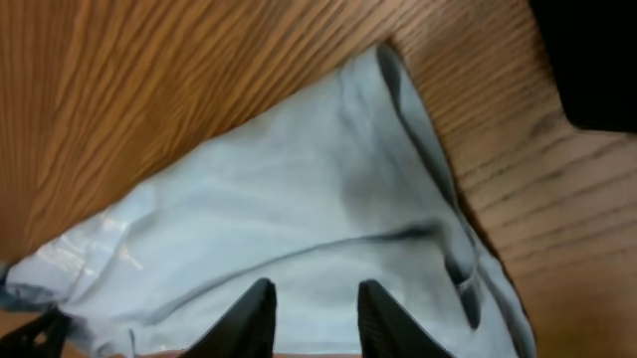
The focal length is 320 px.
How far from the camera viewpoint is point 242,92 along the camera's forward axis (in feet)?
0.493

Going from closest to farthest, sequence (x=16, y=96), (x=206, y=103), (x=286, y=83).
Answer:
(x=286, y=83), (x=206, y=103), (x=16, y=96)

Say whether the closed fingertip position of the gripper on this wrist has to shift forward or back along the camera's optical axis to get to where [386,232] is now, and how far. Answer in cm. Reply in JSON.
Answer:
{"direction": "forward", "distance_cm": 5.9}

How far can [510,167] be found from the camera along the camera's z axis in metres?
0.120

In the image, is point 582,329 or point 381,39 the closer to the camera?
point 381,39

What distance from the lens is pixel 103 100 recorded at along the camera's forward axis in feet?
0.640

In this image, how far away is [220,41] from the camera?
5.51 inches

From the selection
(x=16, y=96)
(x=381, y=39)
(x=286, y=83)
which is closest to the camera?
(x=381, y=39)

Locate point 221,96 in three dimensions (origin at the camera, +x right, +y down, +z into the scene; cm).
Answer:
(-4.6, -3.9, 15.6)

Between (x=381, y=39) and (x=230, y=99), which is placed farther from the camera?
(x=230, y=99)

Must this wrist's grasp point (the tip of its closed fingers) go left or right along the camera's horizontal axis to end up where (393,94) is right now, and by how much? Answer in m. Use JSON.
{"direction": "right", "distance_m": 0.029}

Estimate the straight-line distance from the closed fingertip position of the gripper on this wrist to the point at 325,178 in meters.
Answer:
0.065

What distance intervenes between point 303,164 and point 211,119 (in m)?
0.057

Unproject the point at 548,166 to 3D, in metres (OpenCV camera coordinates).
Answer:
(0.083, -0.004, 0.114)

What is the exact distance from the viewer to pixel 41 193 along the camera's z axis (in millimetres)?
313

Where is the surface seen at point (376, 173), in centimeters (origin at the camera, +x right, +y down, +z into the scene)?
(2.6, -0.2, 14.0)

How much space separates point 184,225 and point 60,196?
0.590 ft

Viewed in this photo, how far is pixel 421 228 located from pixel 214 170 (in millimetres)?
106

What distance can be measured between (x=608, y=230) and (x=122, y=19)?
226 millimetres

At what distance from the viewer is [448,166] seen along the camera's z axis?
0.129m

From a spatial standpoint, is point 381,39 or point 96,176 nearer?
point 381,39

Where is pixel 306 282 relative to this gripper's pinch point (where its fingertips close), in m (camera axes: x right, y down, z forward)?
(-0.006, 0.028, 0.097)

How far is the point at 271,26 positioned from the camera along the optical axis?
0.127 m

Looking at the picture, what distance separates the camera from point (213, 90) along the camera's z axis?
0.156m

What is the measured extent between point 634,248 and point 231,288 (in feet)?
0.711

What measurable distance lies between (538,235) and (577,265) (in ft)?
0.066

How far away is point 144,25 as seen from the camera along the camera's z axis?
0.152m
